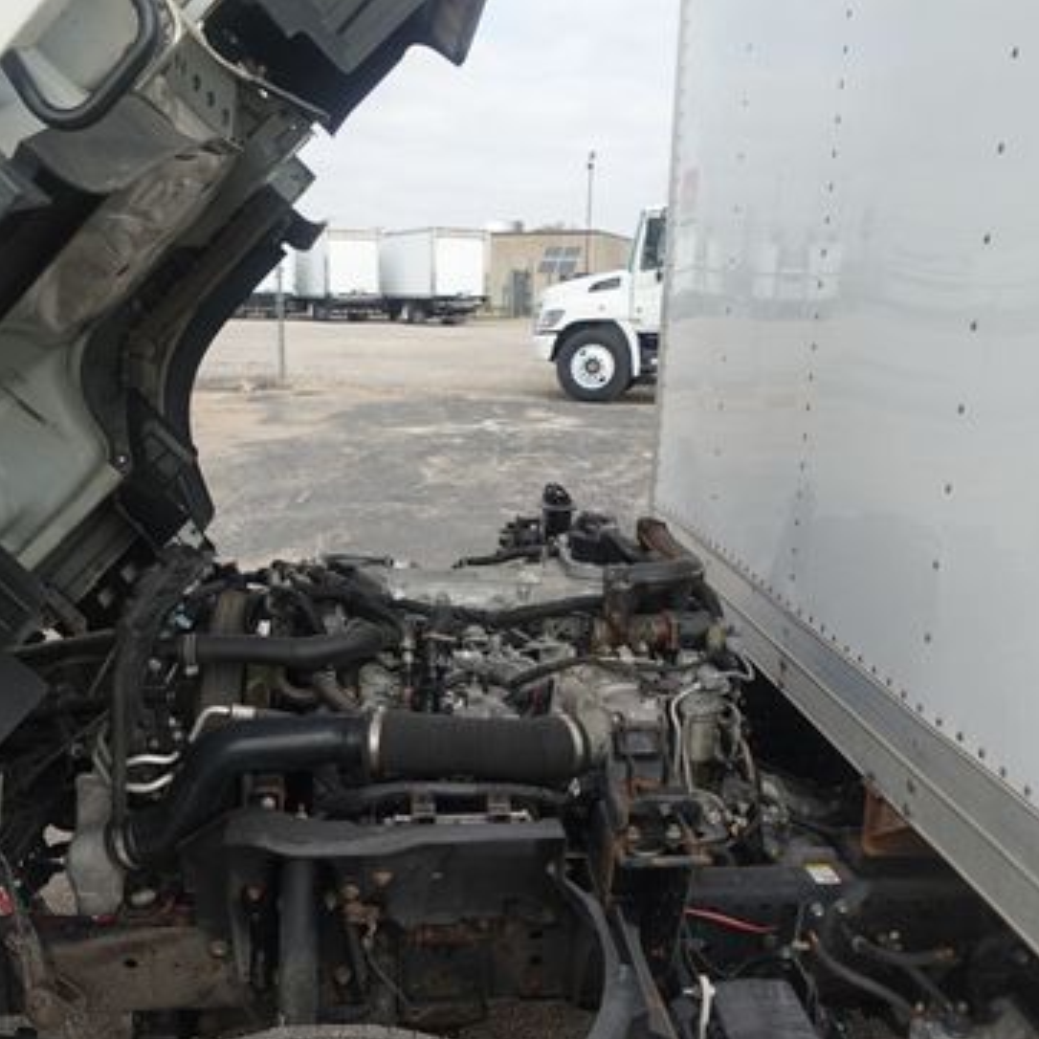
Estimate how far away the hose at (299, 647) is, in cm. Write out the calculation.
Edges: (181, 658), (393, 641)
Actual size ≈ 37.7 cm
Size in the image = sqrt((393 - 181)^2 + (658 - 641)^2) = 213 px
Focal length ≈ 1020 px
Distance = focal length * actual size / size in the image = 1020 * 37.7 / 213 = 180.5 cm
